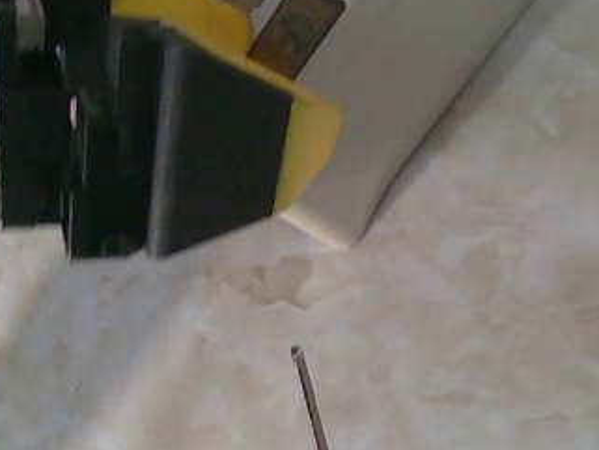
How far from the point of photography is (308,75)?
0.28 meters

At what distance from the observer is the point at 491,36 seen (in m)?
0.32

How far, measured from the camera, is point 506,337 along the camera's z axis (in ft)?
0.90

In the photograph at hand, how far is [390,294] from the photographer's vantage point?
315 millimetres

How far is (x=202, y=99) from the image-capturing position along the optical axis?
0.602ft

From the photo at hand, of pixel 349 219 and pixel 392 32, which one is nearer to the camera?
pixel 392 32

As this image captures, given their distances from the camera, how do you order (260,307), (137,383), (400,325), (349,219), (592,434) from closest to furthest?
(592,434), (400,325), (349,219), (260,307), (137,383)

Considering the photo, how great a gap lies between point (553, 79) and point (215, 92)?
0.584 ft

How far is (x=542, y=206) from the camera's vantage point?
285 mm

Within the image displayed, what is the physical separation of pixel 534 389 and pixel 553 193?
78 millimetres

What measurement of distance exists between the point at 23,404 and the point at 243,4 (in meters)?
0.29

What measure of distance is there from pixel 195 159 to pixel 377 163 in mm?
143

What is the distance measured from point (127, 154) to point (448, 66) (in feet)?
0.56

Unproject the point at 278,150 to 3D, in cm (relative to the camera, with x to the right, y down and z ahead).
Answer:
(-0.5, -2.0, 20.1)

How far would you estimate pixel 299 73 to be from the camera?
275 mm

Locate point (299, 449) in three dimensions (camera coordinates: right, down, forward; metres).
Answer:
(0.000, 0.097, 0.314)

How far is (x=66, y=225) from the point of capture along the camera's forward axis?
201 mm

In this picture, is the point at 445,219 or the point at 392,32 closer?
the point at 392,32

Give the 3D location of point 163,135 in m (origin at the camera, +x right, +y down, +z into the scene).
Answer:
(-0.034, -0.022, 0.186)

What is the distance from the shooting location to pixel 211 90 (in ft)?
0.60

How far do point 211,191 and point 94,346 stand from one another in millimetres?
274

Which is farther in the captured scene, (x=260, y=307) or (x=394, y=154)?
(x=260, y=307)

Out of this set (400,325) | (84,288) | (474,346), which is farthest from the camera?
(84,288)
